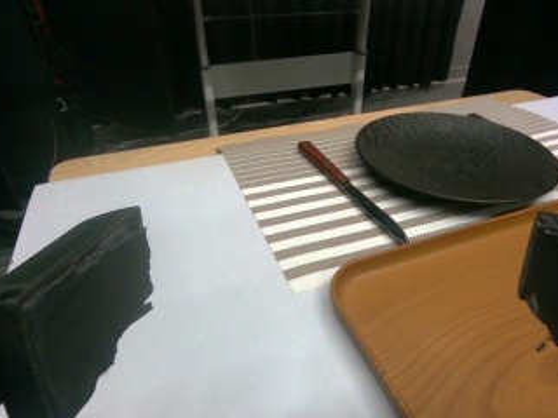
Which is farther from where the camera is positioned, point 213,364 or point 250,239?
point 250,239

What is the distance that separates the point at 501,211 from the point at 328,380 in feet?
0.78

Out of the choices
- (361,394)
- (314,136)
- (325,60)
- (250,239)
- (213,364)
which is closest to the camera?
(361,394)

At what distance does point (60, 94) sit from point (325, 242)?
1753mm

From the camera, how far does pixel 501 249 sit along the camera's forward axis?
0.965 ft

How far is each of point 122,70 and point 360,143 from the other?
1.54m

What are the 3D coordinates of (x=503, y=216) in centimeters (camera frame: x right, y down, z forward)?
(19.1, 0.7, 31.1)

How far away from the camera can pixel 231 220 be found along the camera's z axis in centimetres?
34.4

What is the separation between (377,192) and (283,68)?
1.62m

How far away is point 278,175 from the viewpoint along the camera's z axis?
408 millimetres

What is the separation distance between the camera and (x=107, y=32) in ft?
5.18

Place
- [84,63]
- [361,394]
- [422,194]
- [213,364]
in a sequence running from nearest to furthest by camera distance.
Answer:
1. [361,394]
2. [213,364]
3. [422,194]
4. [84,63]

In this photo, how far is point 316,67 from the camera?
1.89 m

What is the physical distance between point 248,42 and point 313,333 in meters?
1.87

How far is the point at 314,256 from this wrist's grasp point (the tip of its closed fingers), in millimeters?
191

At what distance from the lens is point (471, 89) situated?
1.45m

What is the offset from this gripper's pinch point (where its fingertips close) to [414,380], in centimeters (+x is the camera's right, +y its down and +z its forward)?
(6.1, 8.9, 9.6)

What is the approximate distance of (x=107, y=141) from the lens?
1.97m

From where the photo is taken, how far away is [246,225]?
1.105 feet

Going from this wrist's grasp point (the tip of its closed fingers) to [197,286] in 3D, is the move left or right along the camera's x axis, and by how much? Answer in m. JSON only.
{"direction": "left", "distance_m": 0.074}

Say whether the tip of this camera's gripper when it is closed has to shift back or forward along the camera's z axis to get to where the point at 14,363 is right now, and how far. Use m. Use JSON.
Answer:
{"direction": "back", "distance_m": 0.055}

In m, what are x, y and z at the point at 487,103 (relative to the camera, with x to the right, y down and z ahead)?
(0.330, -0.167, 0.580)

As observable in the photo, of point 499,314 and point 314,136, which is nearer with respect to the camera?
point 499,314

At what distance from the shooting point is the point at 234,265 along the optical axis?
0.971ft

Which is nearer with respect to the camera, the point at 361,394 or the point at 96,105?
the point at 361,394

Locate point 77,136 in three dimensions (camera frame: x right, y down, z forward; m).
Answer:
(-0.865, -0.312, 1.671)

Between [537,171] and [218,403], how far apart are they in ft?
1.19
